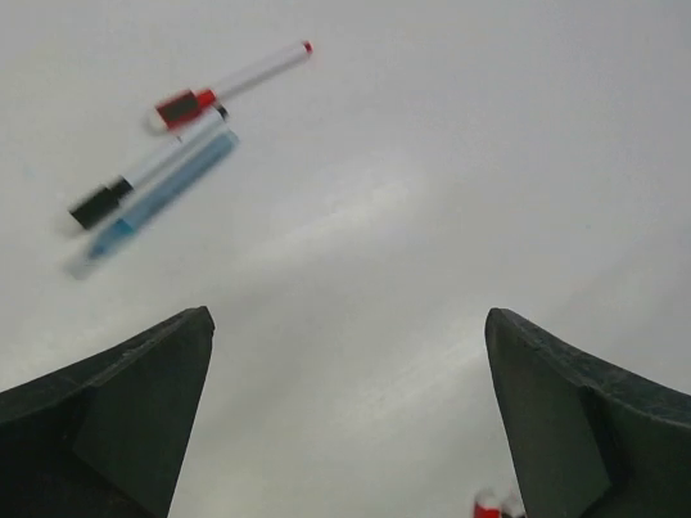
Depth reading at the spot at column 588, row 184 (inches)? Tell me briefly. -> Depth: 15.2in.
For the spot at column 62, row 97 and the spot at column 157, row 406, whose distance to the camera is larger? Answer in a sentence. -> I'd go with the spot at column 62, row 97.
Say the depth of the spot at column 153, row 109. Answer in inches. Answer in a sentence. -> That's 11.7in.
Give the depth of the spot at column 579, row 334 relative to the camera. Answer in inches. Tell me briefly. -> Looks like 14.5in.
how far apart the spot at column 579, row 334 and the spot at column 421, row 166
Answer in inches. Tell me briefly. -> About 6.8in apart.
Tell me the distance between the spot at column 588, row 184 and the spot at column 153, row 109. Answer in inches. Tell me briefly. -> 12.5in
Estimate the true distance between the spot at column 157, row 406 and the spot at column 621, row 438. Answer in inches. Tell me briefly. -> approx 3.6in
